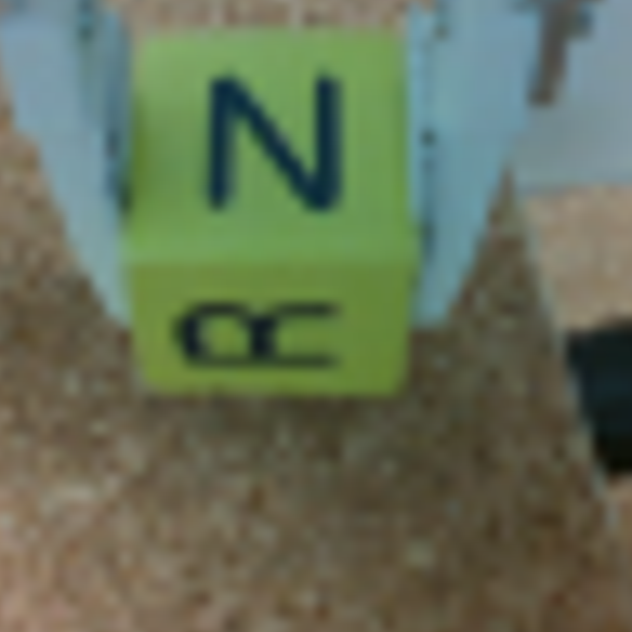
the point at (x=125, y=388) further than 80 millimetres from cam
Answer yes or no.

yes

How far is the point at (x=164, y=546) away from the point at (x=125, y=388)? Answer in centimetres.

Roughly 2.6 centimetres in a straight line.

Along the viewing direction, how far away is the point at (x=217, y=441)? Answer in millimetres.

Close to 205 millimetres.

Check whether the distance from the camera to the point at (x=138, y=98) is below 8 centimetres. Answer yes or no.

no

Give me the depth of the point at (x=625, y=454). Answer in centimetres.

It's roughly 28.7 centimetres from the lens.

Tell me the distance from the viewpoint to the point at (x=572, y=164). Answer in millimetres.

The camera is 507 millimetres from the point at (x=572, y=164).

